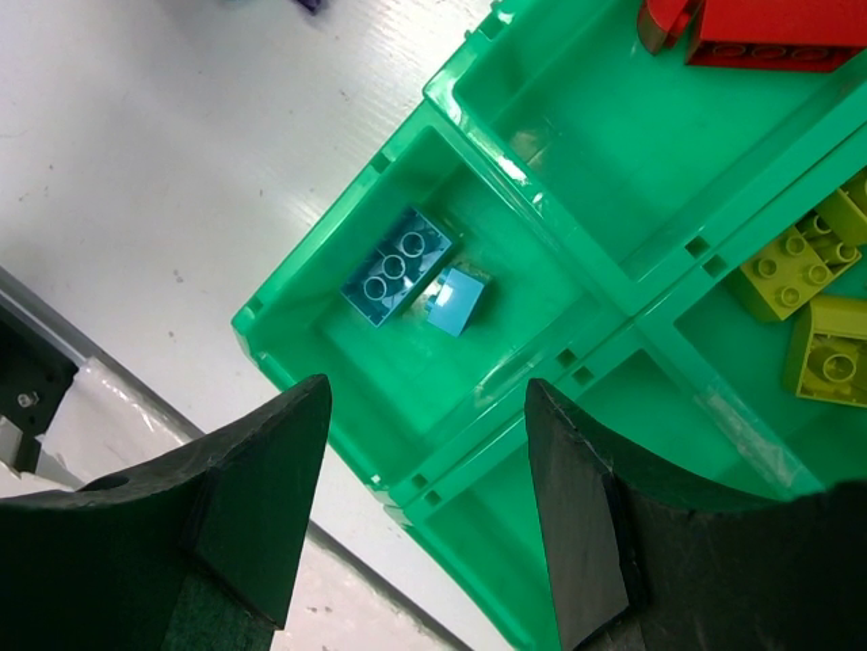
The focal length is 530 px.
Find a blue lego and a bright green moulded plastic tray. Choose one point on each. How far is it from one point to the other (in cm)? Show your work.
Blue lego: at (398, 267), depth ≈ 29.2 cm
Bright green moulded plastic tray: at (606, 176), depth ≈ 26.8 cm
Gap in the image plane ≈ 11.5 cm
Depth gap = 29.2 − 26.8 = 2.4 cm
Total distance = √(gap in the image plane² + depth gap²) = √(11.5² + 2.4²) = 11.7 cm
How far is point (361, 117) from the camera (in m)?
0.299
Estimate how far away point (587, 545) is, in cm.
8.2
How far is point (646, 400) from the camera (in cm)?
28.4
